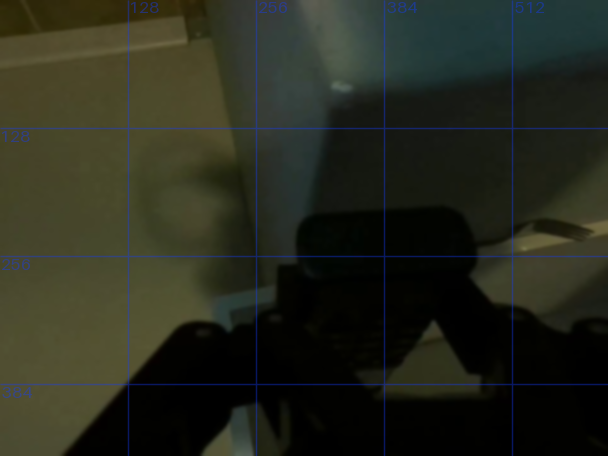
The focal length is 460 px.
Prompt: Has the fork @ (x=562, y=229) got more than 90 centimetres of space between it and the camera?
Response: no

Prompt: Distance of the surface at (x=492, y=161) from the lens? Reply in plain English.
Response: It's 27.4 centimetres away.

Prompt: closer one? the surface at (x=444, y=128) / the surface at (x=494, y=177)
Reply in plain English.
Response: It's the surface at (x=444, y=128).

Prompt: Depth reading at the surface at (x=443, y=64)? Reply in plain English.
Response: It's 20.0 centimetres away.

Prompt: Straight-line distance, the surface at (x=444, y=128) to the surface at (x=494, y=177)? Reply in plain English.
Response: Best guess: 8.3 centimetres.

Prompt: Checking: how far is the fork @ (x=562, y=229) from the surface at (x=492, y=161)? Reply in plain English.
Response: Approximately 16.8 centimetres.

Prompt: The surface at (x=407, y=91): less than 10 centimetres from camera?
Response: no

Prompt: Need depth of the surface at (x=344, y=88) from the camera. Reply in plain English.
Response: I'd estimate 19.7 centimetres.

